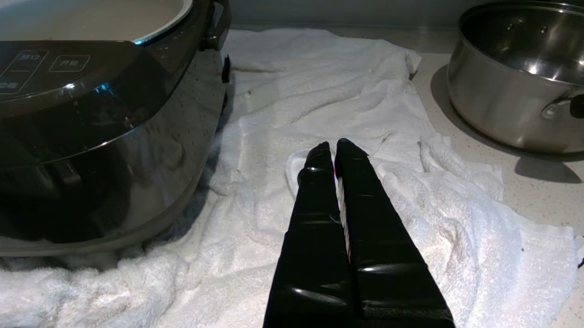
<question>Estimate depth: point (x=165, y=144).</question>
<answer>Its depth is about 27.6 cm.</answer>
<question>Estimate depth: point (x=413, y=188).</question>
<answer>Its depth is about 34.9 cm.</answer>
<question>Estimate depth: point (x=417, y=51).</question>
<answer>Its depth is about 59.4 cm.</answer>
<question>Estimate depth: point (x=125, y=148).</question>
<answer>Its depth is about 24.8 cm.</answer>
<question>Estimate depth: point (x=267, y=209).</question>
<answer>Its depth is about 36.7 cm.</answer>
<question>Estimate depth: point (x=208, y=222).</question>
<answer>Its depth is about 35.8 cm.</answer>
